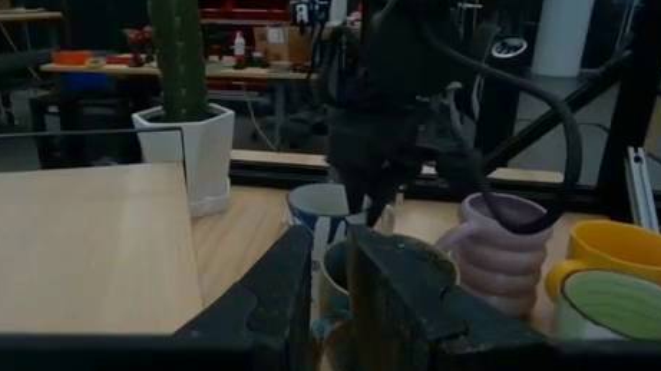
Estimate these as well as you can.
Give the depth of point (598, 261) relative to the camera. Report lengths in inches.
16.1 in
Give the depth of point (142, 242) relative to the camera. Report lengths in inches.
11.3 in
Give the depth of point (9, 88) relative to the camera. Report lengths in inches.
131.7 in
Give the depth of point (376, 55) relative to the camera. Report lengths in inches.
12.2 in
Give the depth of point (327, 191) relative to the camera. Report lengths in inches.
19.3 in
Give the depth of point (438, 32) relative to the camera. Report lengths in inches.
12.1 in
